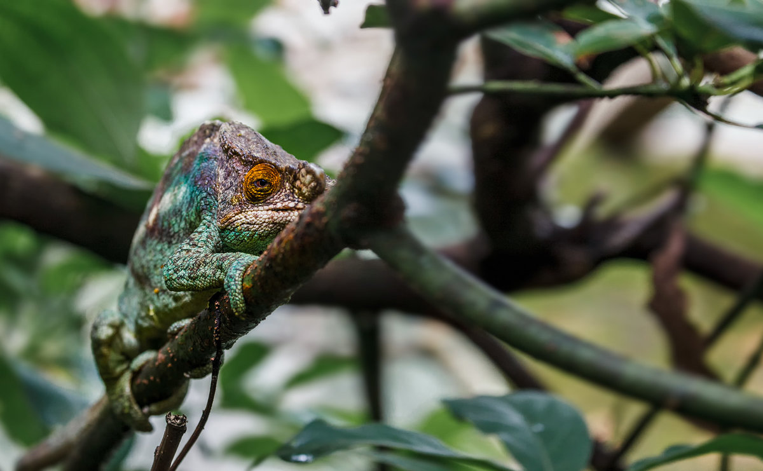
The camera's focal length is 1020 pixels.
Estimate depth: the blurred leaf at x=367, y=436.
64.2 centimeters
